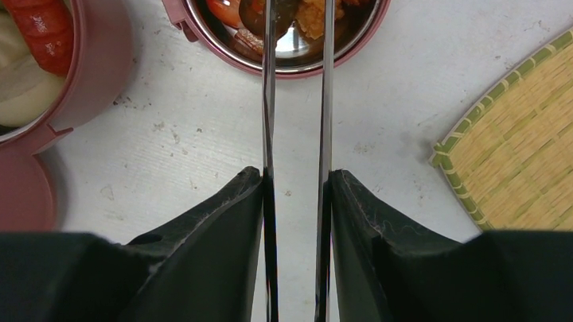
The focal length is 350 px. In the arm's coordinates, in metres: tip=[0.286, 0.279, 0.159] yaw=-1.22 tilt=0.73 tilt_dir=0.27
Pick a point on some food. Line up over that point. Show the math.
Food: pixel (20, 91)
Spot straight below the gripper: (285, 127)
Offset right in the image ≈ -0.165 m
Offset up in the image ≈ 0.034 m
Image right, in the arm's axes = (cos(yaw), sin(yaw)) = (cos(-1.22), sin(-1.22)) = (0.344, -0.939)
Image up, in the arm's axes = (-sin(yaw), cos(yaw)) = (0.939, 0.344)
Move = offset right × image right + offset up × image up = -0.165 × (0.344, -0.939) + 0.034 × (0.939, 0.344) = (-0.025, 0.167) m
Goal = tip + move = (0.286, 0.279) + (-0.025, 0.167) = (0.261, 0.446) m
Distance to move = √((-0.025)² + 0.167²) = 0.169 m
Lined up before moving (within 0.02 m)? 0.169 ≥ 0.02, so no
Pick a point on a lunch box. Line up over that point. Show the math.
Lunch box: pixel (186, 0)
Spot straight below the gripper: (285, 127)
Offset right in the image ≈ -0.065 m
Offset up in the image ≈ 0.091 m
Image right, in the arm's axes = (cos(yaw), sin(yaw)) = (cos(-1.22), sin(-1.22)) = (0.344, -0.939)
Image up, in the arm's axes = (-sin(yaw), cos(yaw)) = (0.939, 0.344)
Move = offset right × image right + offset up × image up = -0.065 × (0.344, -0.939) + 0.091 × (0.939, 0.344) = (0.063, 0.092) m
Goal = tip + move = (0.286, 0.279) + (0.063, 0.092) = (0.349, 0.371) m
Distance to move = √(0.063² + 0.092²) = 0.112 m
Lined up before moving (within 0.02 m)? 0.112 ≥ 0.02, so no
